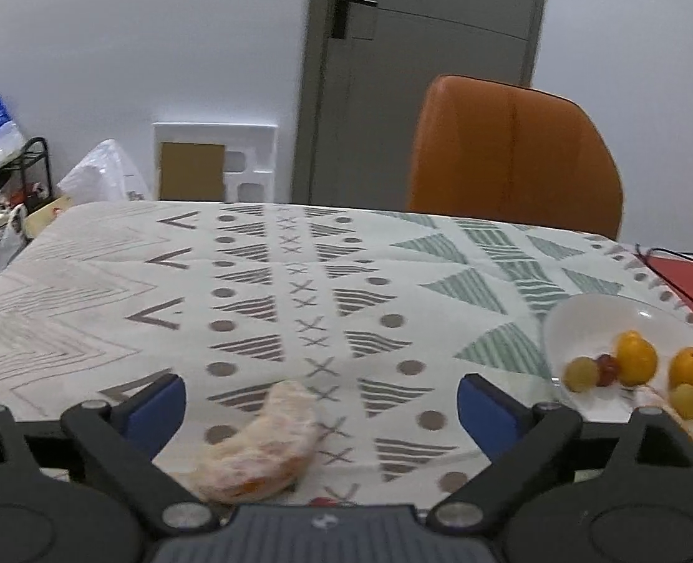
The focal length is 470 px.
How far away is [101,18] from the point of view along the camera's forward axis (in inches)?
50.67

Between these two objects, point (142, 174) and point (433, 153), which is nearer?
point (433, 153)

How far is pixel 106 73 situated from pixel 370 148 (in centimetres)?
103.0

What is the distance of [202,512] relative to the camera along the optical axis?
60mm

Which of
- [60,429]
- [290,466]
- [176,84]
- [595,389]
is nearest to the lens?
[60,429]

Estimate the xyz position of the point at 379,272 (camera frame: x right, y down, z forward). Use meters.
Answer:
(0.028, -0.007, 0.400)

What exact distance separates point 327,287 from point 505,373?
0.503ft

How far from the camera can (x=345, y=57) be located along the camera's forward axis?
1501 millimetres

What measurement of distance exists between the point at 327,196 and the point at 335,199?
3.3 cm

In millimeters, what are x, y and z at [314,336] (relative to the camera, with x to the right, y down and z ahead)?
(-22, 38, 321)

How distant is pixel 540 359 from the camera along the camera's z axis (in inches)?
12.85

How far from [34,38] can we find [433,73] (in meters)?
1.513

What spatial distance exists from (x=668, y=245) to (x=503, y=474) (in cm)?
120.4

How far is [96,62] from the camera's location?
4.492ft

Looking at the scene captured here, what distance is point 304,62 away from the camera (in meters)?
1.489

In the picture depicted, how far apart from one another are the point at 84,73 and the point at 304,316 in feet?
5.240

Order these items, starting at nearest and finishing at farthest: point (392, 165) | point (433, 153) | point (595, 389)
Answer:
point (595, 389), point (433, 153), point (392, 165)

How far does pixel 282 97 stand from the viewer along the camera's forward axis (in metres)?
1.551

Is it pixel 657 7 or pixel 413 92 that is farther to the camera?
pixel 413 92

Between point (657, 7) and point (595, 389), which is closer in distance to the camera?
point (595, 389)

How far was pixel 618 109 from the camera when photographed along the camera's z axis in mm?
1130

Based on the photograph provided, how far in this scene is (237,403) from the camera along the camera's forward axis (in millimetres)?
258

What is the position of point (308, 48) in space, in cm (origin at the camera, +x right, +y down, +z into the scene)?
(-12.6, -80.6, 146.6)
